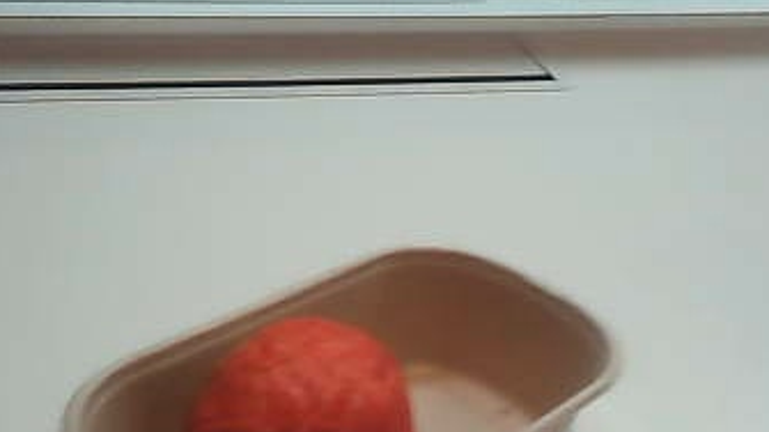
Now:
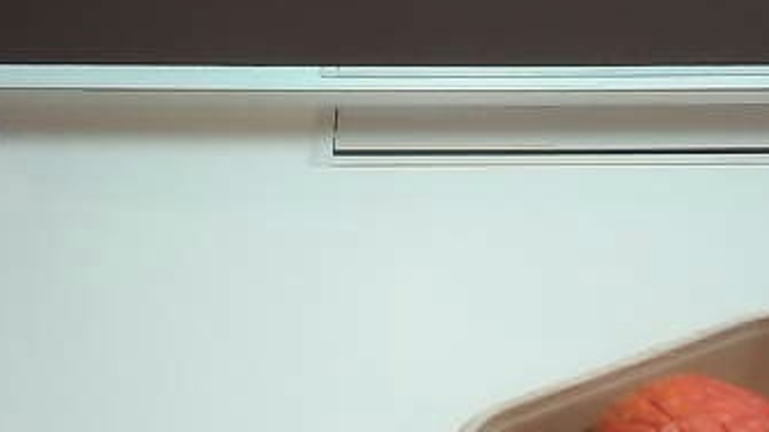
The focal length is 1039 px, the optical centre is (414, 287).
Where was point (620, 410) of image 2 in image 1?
[234, 358]
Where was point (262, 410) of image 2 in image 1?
out of view
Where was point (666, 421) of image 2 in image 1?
[272, 366]
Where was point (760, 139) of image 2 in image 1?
[428, 68]
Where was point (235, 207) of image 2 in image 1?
out of view
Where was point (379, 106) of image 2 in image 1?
[43, 35]
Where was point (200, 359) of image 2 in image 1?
out of view
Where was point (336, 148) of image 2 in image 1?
out of view
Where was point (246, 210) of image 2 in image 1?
out of view
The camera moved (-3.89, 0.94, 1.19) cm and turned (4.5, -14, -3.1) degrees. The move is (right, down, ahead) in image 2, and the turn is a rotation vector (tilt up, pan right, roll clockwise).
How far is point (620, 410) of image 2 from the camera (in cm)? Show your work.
In image 1: (234, 358)
Lens distortion: small
Corrected for the turn = (234, 358) rotated by (-4.5, 14, 3.1) degrees = (484, 437)
Shift in x = 484 - 620 = -136 px
Pixels from centre = 484 - 414 = 70 px
Depth = (focal length × move right - pixels from centre × move ahead) / shift = (1039 × (-3.89) - 70 × 1.19) / (-136) = (-4041.71 - 83.3) / (-136) = -4125.01 / (-136) = 30.3 cm
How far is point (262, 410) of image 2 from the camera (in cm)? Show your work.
In image 1: out of view, so can't triangulate
Depth ≈ 42.1 cm
